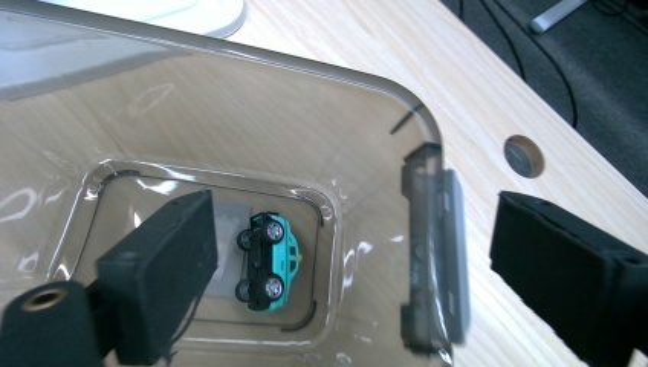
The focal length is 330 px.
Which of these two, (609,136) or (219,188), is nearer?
(219,188)

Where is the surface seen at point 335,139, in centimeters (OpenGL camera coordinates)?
(0.8, 2.9, -21.8)

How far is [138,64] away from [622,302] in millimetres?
200

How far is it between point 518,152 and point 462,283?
255 millimetres

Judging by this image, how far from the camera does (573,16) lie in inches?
60.60

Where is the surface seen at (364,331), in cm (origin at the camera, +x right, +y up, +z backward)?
(3.2, -11.3, -25.4)

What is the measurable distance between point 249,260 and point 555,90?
155.3cm

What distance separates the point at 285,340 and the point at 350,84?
183mm

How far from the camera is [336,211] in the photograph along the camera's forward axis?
281 mm

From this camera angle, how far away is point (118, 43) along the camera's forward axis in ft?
0.506

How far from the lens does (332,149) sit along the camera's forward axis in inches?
9.06

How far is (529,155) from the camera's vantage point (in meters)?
0.359

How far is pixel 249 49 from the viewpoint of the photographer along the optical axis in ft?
0.522

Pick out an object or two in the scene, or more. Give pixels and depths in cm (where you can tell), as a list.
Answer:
- clear box (230, 115)
- teal toy car (269, 259): 21.7 cm

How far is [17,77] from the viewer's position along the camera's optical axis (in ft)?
0.573

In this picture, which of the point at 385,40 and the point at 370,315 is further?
the point at 385,40

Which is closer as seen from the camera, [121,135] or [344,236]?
[121,135]

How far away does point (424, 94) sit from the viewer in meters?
0.345
